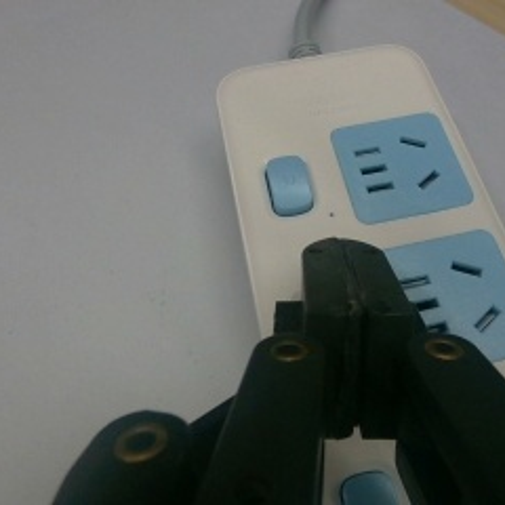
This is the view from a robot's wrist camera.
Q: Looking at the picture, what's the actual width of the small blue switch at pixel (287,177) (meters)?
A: Approximately 0.012 meters.
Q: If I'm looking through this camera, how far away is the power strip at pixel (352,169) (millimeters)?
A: 131 millimeters from the camera.
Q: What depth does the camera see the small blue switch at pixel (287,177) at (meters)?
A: About 0.128 meters from the camera.
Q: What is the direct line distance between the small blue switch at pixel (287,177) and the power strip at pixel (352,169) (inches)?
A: Estimated: 0.7 inches.
